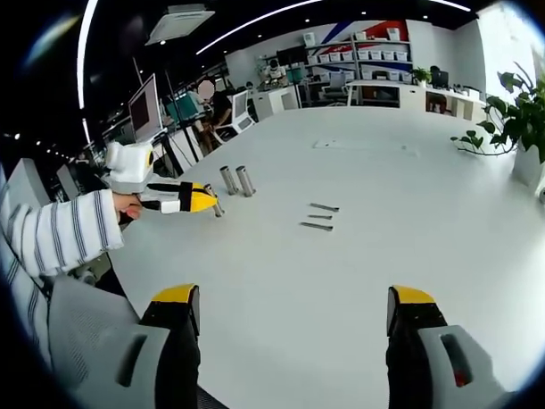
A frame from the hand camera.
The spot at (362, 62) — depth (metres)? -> 3.320
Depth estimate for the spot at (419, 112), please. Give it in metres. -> 0.638
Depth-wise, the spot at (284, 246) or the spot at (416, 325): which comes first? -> spot at (416, 325)
